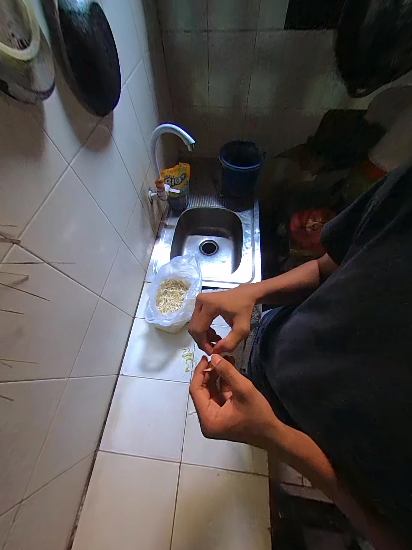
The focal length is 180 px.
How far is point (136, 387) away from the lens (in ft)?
2.05

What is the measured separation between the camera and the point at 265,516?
1.707ft

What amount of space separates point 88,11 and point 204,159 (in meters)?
0.92

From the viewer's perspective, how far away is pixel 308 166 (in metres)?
1.17

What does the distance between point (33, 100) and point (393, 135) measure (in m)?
1.29

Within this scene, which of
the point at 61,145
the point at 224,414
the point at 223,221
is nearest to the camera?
the point at 224,414

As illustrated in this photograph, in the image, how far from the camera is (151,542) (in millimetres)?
479

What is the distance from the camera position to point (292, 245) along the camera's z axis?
1.04 meters

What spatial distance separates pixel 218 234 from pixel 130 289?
2.166 feet

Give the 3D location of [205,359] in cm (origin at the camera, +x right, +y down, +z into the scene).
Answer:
(-0.1, 12.9, 28.0)

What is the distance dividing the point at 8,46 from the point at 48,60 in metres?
0.07

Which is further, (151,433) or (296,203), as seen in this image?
(296,203)

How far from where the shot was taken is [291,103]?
2.586ft

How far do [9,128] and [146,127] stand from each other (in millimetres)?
497

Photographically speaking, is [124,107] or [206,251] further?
[206,251]

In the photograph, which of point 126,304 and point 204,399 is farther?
point 126,304

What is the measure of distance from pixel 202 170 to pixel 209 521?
152.0cm

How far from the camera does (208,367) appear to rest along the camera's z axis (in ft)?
0.90

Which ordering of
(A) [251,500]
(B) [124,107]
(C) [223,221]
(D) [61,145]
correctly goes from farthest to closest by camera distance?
(C) [223,221], (B) [124,107], (A) [251,500], (D) [61,145]

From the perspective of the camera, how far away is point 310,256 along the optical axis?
1.04 m

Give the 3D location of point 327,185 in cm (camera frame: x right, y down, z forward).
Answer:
(68.3, -50.2, 103.3)

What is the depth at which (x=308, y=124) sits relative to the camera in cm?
92.8

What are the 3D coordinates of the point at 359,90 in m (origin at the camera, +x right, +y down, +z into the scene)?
(0.668, -0.800, 0.803)
